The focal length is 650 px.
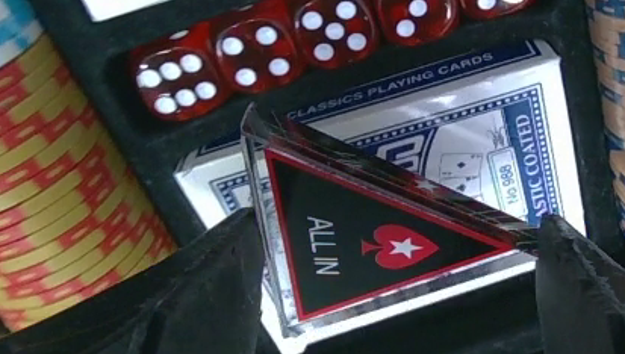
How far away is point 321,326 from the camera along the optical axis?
0.165 meters

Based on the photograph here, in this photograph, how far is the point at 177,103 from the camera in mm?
151

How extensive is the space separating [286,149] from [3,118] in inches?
2.06

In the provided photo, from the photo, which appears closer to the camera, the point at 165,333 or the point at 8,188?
the point at 165,333

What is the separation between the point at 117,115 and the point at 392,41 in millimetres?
62

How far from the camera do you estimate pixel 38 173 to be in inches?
5.48

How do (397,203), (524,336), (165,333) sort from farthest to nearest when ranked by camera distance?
(524,336) → (397,203) → (165,333)

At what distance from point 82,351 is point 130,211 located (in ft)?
0.254

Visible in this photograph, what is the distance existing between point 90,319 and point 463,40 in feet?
0.311

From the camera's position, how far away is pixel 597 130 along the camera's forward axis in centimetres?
15.3

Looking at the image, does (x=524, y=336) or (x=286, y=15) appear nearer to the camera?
(x=286, y=15)

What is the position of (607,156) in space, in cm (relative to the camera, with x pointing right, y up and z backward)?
(7.6, 0.5, -15.7)

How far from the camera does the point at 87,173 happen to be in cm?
14.6

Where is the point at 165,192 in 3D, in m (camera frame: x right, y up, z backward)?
(-0.033, -0.003, -0.162)

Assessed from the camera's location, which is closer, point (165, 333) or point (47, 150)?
point (165, 333)

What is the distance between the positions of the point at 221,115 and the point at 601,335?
97 mm

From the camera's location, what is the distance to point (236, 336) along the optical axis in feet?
0.421

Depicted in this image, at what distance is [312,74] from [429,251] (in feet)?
0.158

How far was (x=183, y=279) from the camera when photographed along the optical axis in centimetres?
10.8

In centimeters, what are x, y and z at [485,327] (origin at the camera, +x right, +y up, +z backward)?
(4.7, -4.1, -17.5)

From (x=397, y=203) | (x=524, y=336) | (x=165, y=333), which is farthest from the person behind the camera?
(x=524, y=336)

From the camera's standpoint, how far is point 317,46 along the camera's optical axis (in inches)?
5.60

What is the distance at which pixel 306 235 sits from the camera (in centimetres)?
14.5
